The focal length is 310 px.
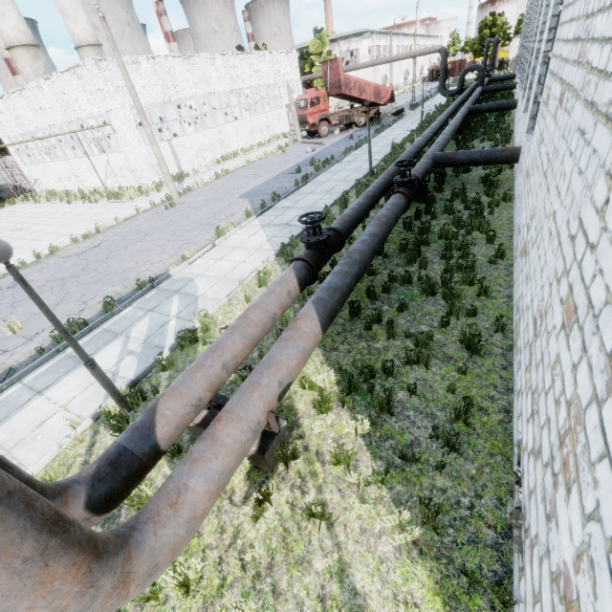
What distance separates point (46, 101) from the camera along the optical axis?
23078mm

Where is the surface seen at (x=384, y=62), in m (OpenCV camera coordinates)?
(8.77, -27.07, 34.03)

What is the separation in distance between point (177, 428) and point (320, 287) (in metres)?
3.26

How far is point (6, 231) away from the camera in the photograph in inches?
789

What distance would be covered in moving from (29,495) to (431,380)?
504cm

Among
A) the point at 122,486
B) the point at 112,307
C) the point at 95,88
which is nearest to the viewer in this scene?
the point at 122,486

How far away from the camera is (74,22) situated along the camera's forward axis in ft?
109

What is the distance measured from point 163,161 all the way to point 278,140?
18.9 m

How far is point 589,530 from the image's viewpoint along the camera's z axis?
1759 mm

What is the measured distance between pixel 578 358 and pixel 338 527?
3131mm

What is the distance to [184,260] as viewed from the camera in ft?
36.5

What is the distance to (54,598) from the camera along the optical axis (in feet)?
6.51

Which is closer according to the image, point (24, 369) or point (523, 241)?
point (523, 241)

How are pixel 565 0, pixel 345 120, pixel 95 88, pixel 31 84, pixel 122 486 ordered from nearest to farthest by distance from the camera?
pixel 122 486 < pixel 565 0 < pixel 95 88 < pixel 31 84 < pixel 345 120

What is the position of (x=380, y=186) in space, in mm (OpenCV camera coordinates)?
(2469, -3967, 10195)

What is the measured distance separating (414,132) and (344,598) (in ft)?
85.3

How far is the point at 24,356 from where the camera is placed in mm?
7855

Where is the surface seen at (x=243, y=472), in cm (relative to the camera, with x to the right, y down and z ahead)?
(-88, 234, 429)

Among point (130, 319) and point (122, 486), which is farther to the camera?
point (130, 319)

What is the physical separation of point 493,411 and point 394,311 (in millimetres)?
2801

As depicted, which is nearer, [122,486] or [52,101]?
[122,486]

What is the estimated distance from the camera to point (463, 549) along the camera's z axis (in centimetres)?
333

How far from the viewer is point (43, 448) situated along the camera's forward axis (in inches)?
212
